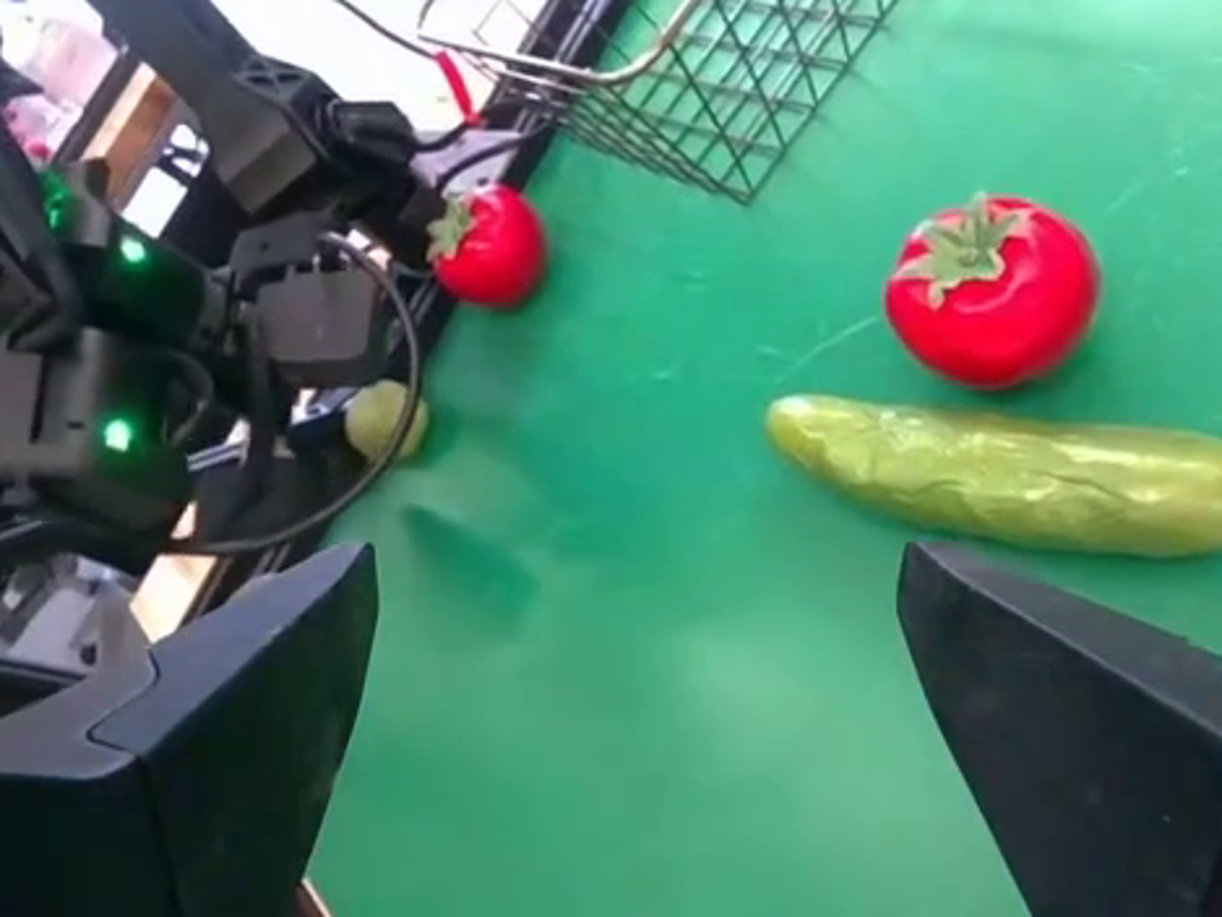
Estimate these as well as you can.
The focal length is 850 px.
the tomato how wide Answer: 67 mm
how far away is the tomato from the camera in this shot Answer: 285 mm
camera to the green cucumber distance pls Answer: 278 mm
